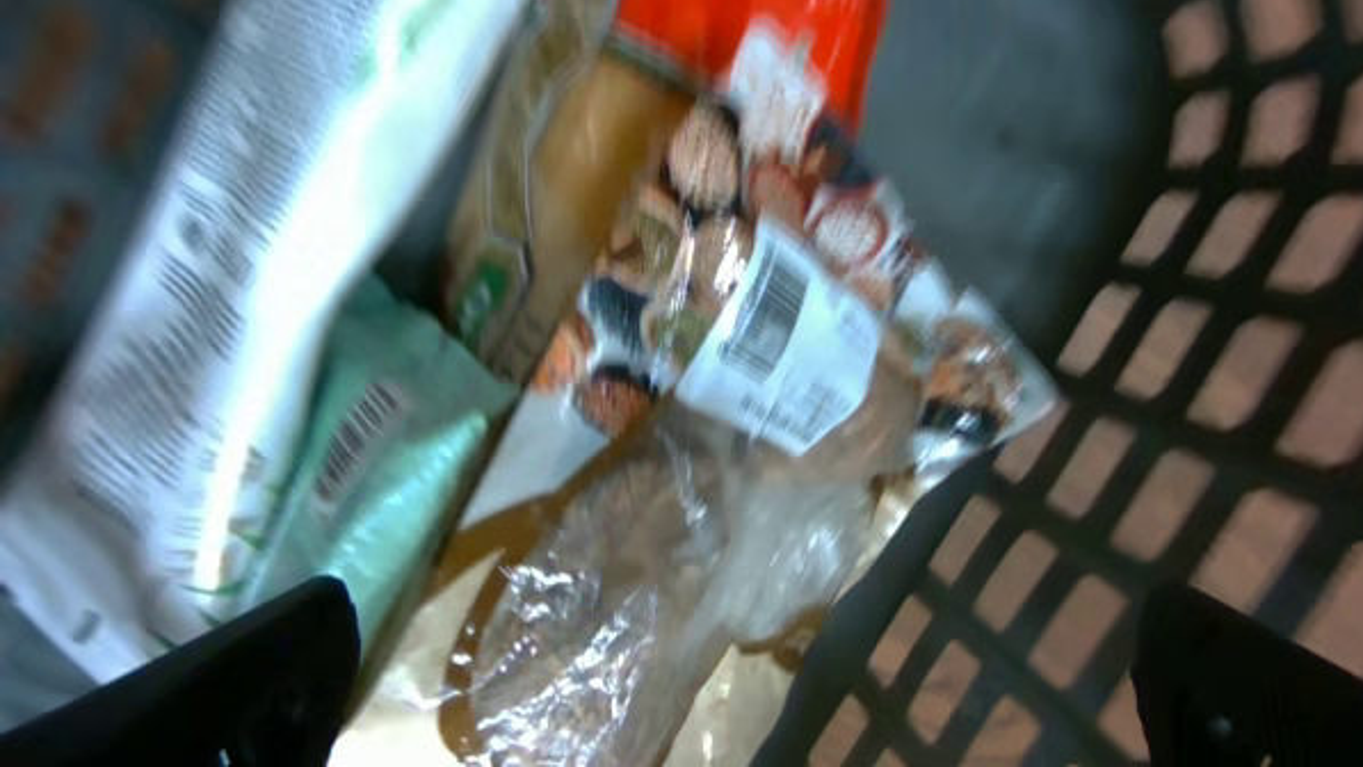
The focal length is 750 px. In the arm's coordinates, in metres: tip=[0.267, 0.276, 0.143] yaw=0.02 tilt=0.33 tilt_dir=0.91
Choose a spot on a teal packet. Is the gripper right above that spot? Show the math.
Teal packet: at (407, 398)
Going straight down, the gripper lands at: (669, 469)
Offset right in the image: about -0.054 m
Offset up in the image: about 0.011 m
Image right, in the arm's axes = (cos(yaw), sin(yaw)) = (cos(0.02), sin(0.02)) = (1.000, 0.020)
Image up, in the arm's axes = (-sin(yaw), cos(yaw)) = (-0.020, 1.000)
Move = offset right * image right + offset up * image up = -0.054 * (1.000, 0.020) + 0.011 * (-0.020, 1.000) = (-0.054, 0.010) m
Goal = tip + move = (0.267, 0.276) + (-0.054, 0.010) = (0.213, 0.286) m
Distance to move = sqrt((-0.054)^2 + 0.010^2) = 0.055 m
Lined up (within 0.02 m)? 0.055 >= 0.02, so no
